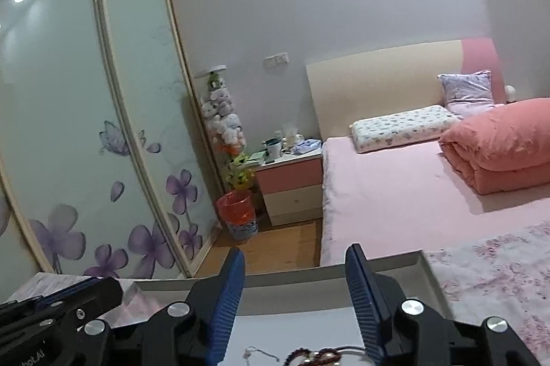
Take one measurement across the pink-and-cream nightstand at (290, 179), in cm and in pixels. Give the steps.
Real span ≈ 46.3 cm
Edge pixels: (286, 154), (299, 221)
Apparent span = √((299 - 286)² + (221 - 154)²) = 68 px
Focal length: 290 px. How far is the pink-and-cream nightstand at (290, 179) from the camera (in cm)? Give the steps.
Distance = focal length · real span / apparent span = 290 · 46.3 / 68 = 197.5 cm
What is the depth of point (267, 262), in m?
1.631
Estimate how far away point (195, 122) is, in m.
2.070
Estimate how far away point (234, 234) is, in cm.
194.1
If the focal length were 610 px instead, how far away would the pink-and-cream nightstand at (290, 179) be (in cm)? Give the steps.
Distance = focal length · real span / apparent span = 610 · 46.3 / 68 = 415.3 cm
